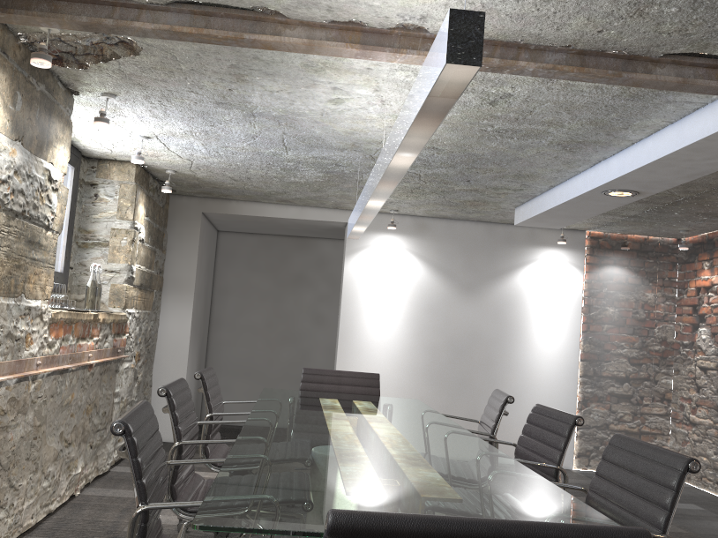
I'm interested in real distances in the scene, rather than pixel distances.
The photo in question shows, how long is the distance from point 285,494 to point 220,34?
1.64 metres

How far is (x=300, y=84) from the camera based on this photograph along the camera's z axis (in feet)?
11.3

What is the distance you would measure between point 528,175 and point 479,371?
2.52 m

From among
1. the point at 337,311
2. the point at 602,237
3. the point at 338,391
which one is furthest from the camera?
the point at 337,311

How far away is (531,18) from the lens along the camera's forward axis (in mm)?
2569

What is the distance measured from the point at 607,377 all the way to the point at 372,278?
2.14 m

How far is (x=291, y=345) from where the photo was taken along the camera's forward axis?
823cm

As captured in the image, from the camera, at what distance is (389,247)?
7.00 metres

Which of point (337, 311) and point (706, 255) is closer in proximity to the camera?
point (706, 255)

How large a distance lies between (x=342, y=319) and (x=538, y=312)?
1769 mm

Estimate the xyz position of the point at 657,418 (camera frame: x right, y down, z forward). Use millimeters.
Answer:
(2076, 1040, 5456)

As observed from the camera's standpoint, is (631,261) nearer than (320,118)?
No

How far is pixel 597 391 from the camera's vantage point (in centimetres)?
657

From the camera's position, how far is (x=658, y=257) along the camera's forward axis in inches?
222

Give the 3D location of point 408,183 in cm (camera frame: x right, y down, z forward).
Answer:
(35, -61, 554)

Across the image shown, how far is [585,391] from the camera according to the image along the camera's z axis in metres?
6.84

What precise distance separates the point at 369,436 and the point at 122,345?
3.02 metres

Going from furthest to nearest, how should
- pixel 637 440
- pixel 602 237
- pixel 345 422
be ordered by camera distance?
pixel 602 237 > pixel 345 422 > pixel 637 440

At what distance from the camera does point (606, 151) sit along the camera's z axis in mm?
4218

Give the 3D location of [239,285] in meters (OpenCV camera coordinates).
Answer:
(-1.26, 0.17, 8.23)

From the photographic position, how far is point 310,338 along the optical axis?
325 inches

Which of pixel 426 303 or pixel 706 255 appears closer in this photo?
pixel 706 255

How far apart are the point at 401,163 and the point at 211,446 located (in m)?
1.90
